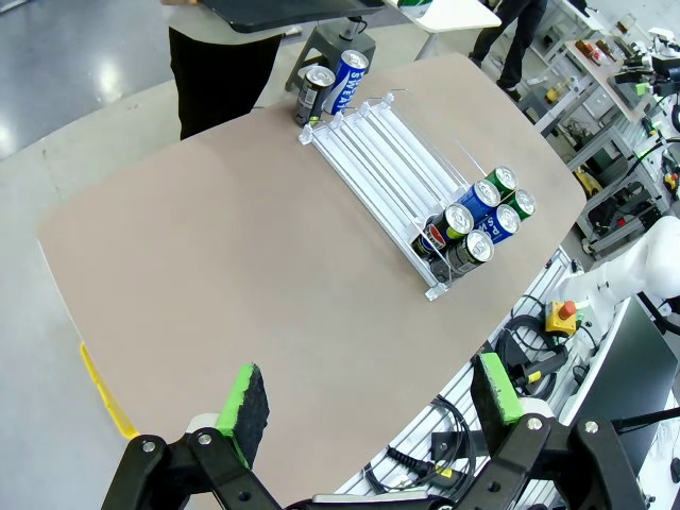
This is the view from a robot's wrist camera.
Can you estimate how far the surface at (140, 303) is from the surface at (389, 356), in mm? Leave out the unit.
381
What's the depth to the surface at (622, 208), in mm? Leave out the unit.
2158
What depth does the camera see the surface at (417, 471) at, in mm? Leave out the unit.
653
